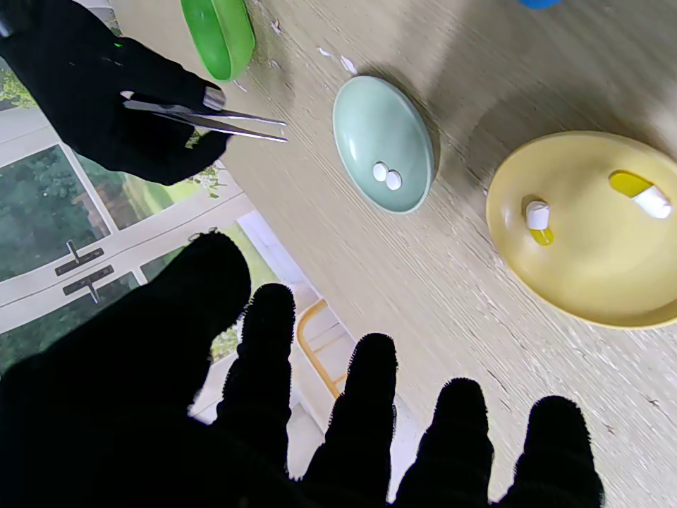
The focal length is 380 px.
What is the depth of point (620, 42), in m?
0.14
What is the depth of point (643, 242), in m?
0.16
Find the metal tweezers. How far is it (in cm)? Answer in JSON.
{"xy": [171, 111], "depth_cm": 24.2}
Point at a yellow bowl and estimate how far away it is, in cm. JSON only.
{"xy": [628, 270], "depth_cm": 17.1}
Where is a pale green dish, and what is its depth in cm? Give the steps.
Position in the image: (381, 131)
Edge pixels: (354, 78), (413, 210)
Span in the image = √((413 - 354)² + (210 - 78)²) = 145 px
Physical span ≈ 9.3 cm
Distance from the camera = focal length × physical span / span in the image = 380 × 9.3 / 145 = 24.4 cm
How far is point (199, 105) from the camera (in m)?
0.24
